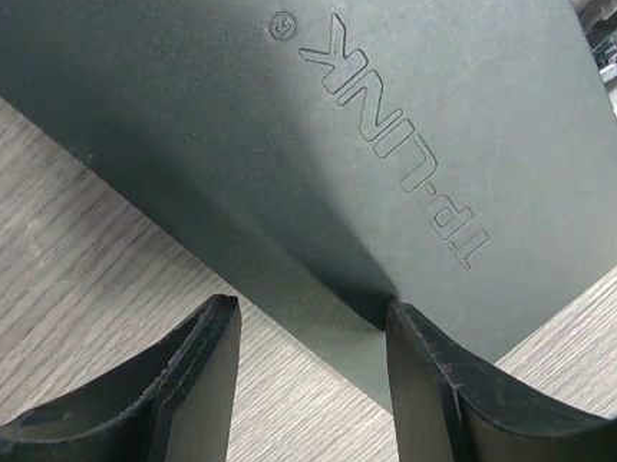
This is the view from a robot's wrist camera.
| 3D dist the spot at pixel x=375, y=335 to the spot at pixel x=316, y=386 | 51 mm. |
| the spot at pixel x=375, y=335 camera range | 151 mm. |
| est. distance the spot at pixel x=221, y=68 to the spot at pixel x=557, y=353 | 186 mm. |
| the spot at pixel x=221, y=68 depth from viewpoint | 106 mm. |
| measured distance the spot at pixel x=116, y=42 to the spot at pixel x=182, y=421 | 65 mm. |
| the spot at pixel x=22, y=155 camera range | 127 mm. |
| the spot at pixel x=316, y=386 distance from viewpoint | 192 mm. |
